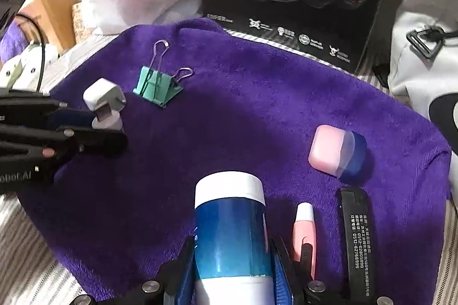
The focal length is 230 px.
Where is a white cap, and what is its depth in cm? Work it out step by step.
Pixel: (223, 184)
Endpoints: (195, 190), (262, 187)
Span in the image = √((262 − 195)² + (190 − 187)²) = 67 px
Physical span ≈ 3.2 cm
Distance from the camera = focal length × physical span ÷ span in the image = 230 × 3.2 ÷ 67 = 11.0 cm
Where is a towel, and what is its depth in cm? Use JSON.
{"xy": [252, 104], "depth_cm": 17.6}
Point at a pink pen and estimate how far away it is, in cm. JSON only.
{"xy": [304, 233], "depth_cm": 11.5}
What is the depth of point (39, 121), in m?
0.119
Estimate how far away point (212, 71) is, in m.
0.194
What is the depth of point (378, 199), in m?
0.137
